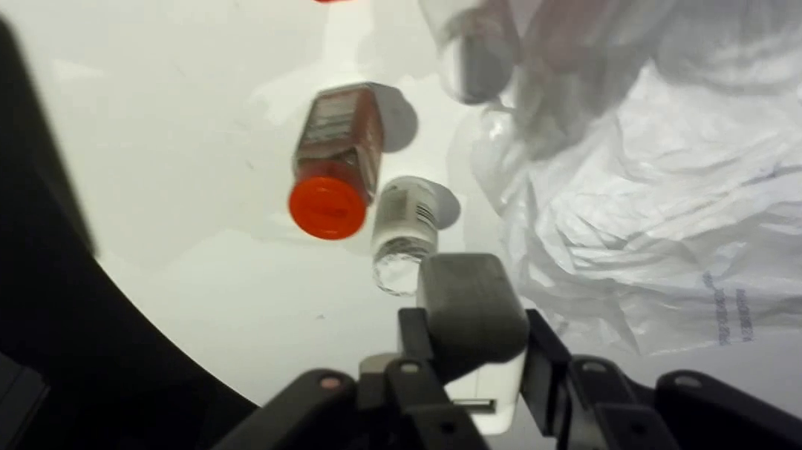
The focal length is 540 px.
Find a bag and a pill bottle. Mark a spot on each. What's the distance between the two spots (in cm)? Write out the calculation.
Bag: at (682, 223), depth ≈ 39.6 cm
Pill bottle: at (407, 218), depth ≈ 36.6 cm
Difference in the image plane ≈ 20.1 cm
Depth difference = 39.6 - 36.6 = 3.0 cm
Straight-line distance = √(difference in the image plane² + depth difference²) = √(20.1² + 3.0²) = 20.3 cm
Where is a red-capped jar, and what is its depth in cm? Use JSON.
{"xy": [340, 144], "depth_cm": 30.1}
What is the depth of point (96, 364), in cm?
202.4
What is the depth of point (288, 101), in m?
0.371
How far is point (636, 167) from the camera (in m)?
0.375
